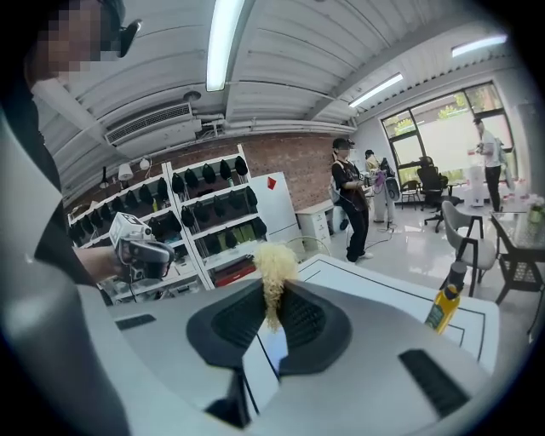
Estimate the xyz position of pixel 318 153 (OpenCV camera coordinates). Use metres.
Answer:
(1.162, -1.534, 2.923)

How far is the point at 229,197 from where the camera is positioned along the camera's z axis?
1520 millimetres

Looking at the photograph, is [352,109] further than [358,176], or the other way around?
[352,109]

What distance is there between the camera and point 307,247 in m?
2.44

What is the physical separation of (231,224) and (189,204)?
0.57 meters

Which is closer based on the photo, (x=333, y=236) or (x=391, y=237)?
(x=391, y=237)

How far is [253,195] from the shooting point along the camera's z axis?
1613 mm

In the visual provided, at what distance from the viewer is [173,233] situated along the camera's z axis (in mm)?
1447

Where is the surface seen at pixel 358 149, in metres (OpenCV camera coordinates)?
(2.676, -2.053, 3.317)

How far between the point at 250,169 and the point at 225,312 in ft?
8.00

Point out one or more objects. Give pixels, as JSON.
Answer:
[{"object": "sponge", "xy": [275, 268]}, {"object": "plate", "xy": [275, 343]}]

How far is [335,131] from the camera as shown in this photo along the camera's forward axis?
2.93 meters

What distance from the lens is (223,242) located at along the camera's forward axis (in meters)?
1.74

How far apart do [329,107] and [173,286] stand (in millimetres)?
4516

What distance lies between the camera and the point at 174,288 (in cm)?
131.6

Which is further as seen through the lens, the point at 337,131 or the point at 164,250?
the point at 337,131

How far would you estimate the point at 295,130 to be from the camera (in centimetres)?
244.1

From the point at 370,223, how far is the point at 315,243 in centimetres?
149.1
